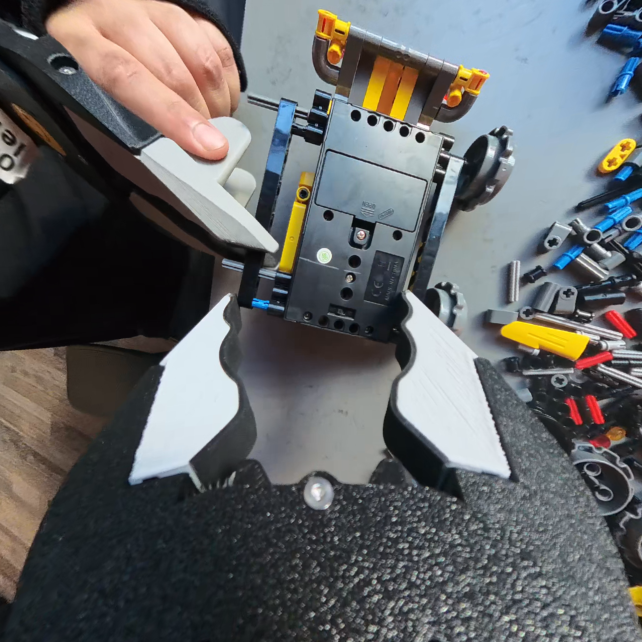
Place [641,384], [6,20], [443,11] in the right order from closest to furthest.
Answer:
[641,384] → [443,11] → [6,20]

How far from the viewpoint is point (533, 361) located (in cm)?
15.4

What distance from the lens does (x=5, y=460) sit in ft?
5.897

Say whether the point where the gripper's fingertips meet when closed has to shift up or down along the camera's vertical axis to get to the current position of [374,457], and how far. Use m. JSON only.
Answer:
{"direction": "down", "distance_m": 0.115}

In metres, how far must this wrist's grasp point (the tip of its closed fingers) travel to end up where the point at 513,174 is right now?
0.131

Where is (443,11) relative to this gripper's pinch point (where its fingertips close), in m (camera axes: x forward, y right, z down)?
(0.006, 0.073, -0.169)

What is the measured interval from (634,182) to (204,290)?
38.0 centimetres

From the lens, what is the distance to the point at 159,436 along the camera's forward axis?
0.065 m

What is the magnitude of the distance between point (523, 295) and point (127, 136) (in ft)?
0.690

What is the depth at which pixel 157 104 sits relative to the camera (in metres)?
0.121

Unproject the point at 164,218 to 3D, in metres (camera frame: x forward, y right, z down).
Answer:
(0.156, -0.091, -0.059)

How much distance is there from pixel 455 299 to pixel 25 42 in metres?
0.204

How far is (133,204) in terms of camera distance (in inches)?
6.55

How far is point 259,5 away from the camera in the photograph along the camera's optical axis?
0.645 feet

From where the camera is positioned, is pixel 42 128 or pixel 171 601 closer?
pixel 171 601

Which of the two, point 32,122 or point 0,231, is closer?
point 32,122

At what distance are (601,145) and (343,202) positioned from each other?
141mm

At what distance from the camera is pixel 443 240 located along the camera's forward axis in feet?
0.556

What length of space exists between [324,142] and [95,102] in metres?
0.090

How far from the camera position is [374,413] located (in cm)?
19.5

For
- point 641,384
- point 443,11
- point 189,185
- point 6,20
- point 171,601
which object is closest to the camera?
point 171,601

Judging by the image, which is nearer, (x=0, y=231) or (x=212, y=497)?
(x=212, y=497)

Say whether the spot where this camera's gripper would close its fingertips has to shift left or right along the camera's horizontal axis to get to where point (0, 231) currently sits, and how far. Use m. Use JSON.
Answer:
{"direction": "left", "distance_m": 0.248}

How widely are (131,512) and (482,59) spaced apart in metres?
0.249

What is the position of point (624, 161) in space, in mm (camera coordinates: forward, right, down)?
(134, 152, -80)

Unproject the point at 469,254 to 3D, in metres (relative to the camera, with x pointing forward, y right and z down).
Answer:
(0.166, 0.092, -0.041)

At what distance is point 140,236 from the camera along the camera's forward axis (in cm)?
29.4
